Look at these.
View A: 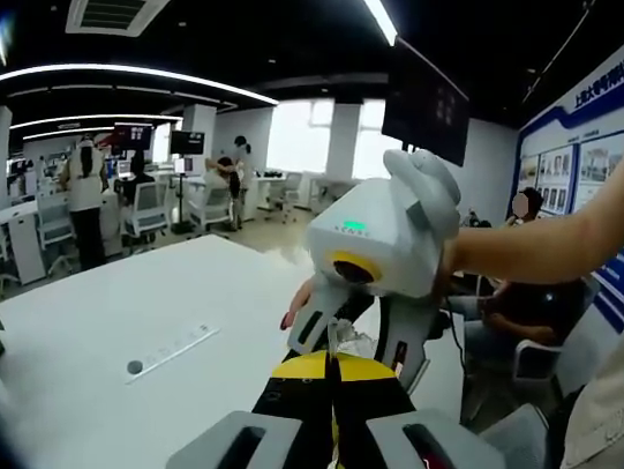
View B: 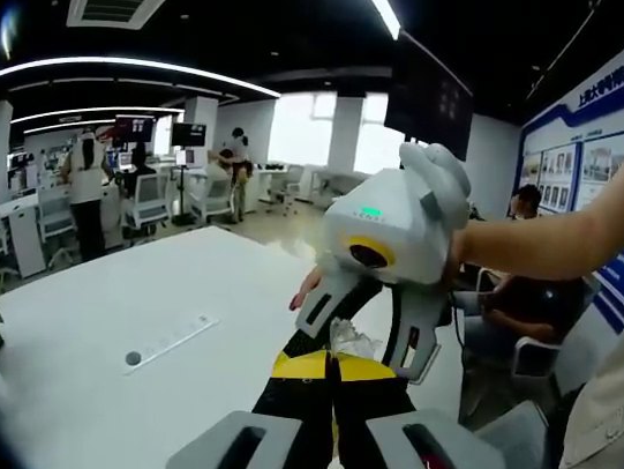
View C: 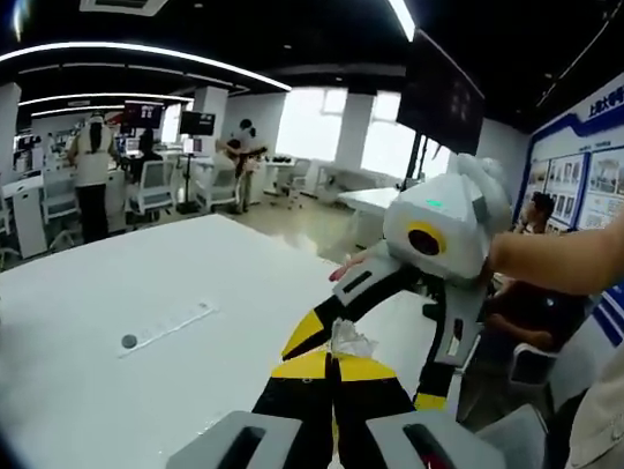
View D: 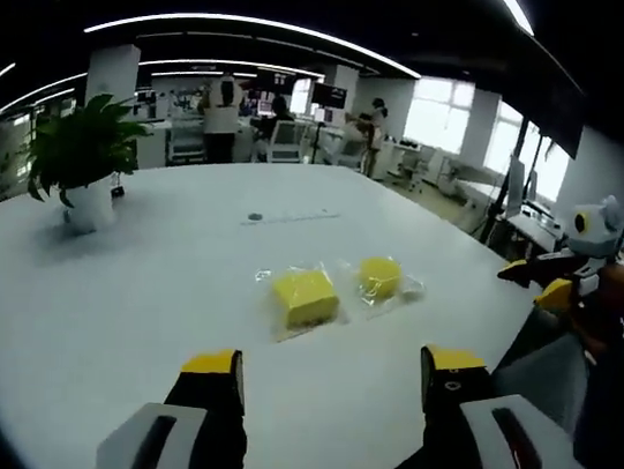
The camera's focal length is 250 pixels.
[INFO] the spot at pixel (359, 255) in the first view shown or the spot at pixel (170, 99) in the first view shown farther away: the spot at pixel (170, 99) in the first view shown
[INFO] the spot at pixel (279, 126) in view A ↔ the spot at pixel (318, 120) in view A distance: 1.05 m
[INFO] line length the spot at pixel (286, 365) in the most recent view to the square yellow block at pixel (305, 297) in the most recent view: 0.10 m
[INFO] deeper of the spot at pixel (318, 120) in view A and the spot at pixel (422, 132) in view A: the spot at pixel (318, 120) in view A
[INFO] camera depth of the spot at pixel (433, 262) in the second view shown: 0.12 m
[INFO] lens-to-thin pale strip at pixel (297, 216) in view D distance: 0.68 m
